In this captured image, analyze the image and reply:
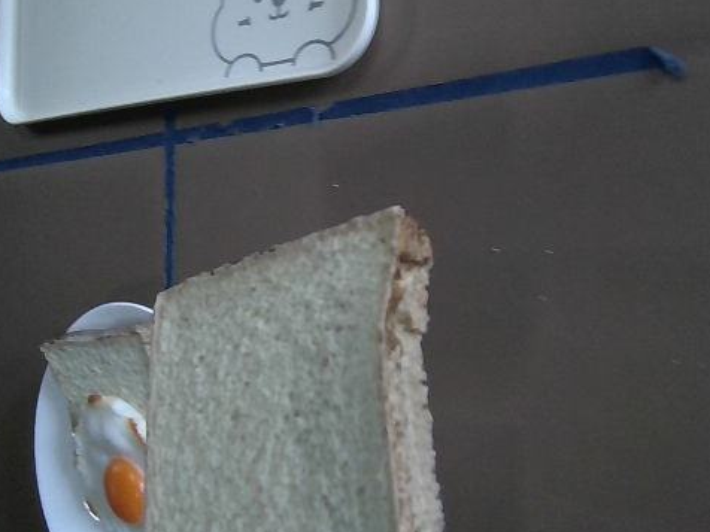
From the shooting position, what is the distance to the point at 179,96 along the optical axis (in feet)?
1.500

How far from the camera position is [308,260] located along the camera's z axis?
0.161 meters

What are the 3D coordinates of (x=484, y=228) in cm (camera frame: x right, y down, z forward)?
(6.3, -1.8, 33.7)

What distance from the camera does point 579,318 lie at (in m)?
0.310

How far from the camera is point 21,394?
56.3cm

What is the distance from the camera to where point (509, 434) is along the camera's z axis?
1.070ft

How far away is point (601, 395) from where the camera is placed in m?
0.303

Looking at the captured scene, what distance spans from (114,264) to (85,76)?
14.7cm

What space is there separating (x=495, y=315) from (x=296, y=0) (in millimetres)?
223

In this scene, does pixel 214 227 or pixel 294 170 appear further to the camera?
pixel 214 227

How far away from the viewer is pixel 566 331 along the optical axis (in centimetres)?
31.3

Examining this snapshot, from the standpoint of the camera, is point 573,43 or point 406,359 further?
point 573,43

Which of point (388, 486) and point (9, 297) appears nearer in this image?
point (388, 486)

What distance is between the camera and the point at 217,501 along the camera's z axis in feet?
0.540

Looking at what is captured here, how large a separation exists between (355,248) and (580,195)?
18.8 centimetres

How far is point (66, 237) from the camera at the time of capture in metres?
0.536

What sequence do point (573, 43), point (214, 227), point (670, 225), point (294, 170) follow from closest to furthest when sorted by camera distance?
point (670, 225) → point (573, 43) → point (294, 170) → point (214, 227)

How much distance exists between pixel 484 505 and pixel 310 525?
20.3 centimetres

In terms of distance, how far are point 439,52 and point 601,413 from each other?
192mm

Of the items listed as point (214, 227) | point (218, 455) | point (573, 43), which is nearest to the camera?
point (218, 455)

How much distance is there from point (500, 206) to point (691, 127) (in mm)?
88

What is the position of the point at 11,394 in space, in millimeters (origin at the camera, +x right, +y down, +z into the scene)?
(-288, 107, 573)

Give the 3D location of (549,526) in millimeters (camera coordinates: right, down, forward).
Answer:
(87, 117, 314)
